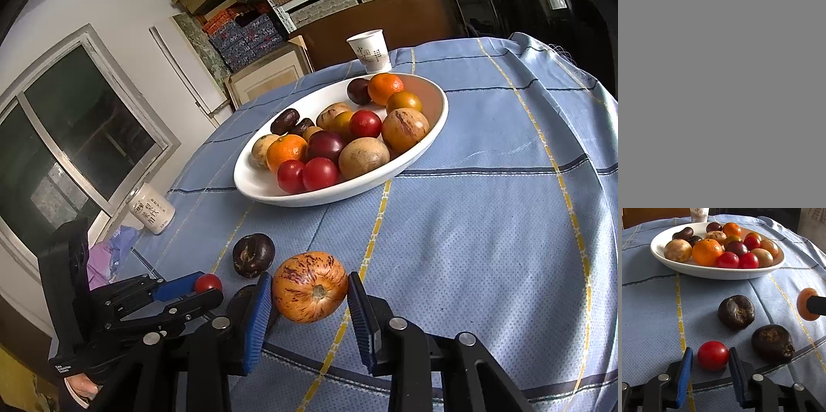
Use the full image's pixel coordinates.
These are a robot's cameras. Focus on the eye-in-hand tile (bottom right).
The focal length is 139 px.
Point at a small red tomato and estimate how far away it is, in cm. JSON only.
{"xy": [712, 355], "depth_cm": 10.9}
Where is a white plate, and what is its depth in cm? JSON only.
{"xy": [712, 274], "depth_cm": 16.5}
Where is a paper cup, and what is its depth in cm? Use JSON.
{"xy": [699, 211], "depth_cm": 35.4}
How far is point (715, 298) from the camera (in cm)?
17.9
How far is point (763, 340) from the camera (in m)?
0.124
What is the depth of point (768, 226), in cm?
44.0
